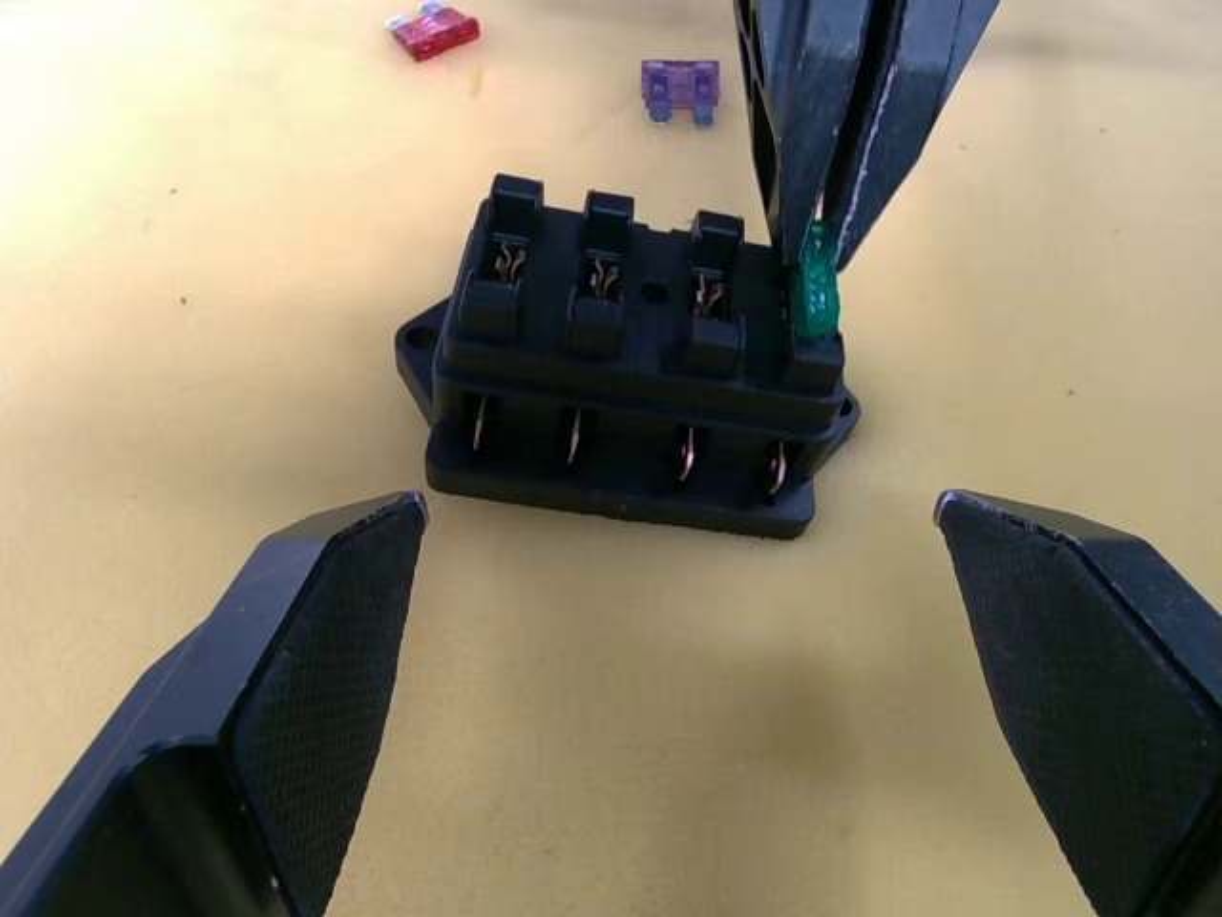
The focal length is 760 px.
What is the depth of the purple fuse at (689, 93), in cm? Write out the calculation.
Real size ≈ 1.7 cm
Edge pixels: (642, 93), (718, 93)
Apparent size = 718 - 642 = 76 px
Distance from the camera = focal length × real size / apparent size = 760 × 1.7 / 76 = 17.0 cm
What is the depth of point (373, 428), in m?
0.13
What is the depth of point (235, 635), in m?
0.06
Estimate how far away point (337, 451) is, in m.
0.13
